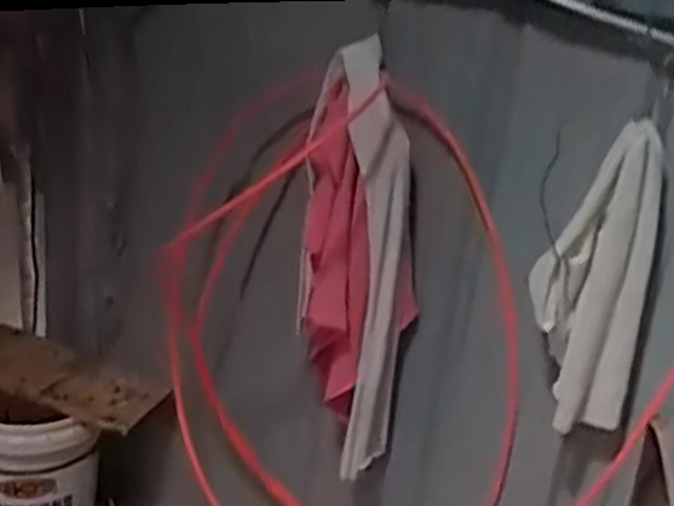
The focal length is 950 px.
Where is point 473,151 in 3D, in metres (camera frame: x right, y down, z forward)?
(0.214, -0.158, 1.501)

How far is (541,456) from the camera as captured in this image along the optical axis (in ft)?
4.940

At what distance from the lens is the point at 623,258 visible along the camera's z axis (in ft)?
4.263

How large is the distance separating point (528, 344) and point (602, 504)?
0.272 meters

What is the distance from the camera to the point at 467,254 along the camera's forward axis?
5.101 feet

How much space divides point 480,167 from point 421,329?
286 millimetres

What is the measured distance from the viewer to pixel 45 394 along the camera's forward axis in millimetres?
1629

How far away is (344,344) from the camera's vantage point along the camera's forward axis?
152.7 centimetres

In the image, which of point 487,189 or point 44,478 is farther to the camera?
point 44,478

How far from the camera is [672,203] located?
50.02 inches

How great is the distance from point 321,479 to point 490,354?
1.340ft

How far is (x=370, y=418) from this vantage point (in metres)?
1.599

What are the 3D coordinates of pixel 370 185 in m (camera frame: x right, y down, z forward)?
(0.050, -0.100, 1.420)

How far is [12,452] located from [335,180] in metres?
0.777

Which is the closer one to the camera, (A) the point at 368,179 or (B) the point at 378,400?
(A) the point at 368,179

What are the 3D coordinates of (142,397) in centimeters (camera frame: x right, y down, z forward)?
(-37.3, 27.7, 181.1)

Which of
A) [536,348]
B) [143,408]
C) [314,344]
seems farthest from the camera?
[143,408]

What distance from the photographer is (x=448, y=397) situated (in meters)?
1.660

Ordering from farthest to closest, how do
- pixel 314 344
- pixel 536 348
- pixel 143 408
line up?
pixel 143 408, pixel 314 344, pixel 536 348

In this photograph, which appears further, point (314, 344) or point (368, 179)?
point (314, 344)

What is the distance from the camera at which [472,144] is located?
4.866 feet

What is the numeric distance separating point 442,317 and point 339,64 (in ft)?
1.485

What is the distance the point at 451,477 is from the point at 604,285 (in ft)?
1.798
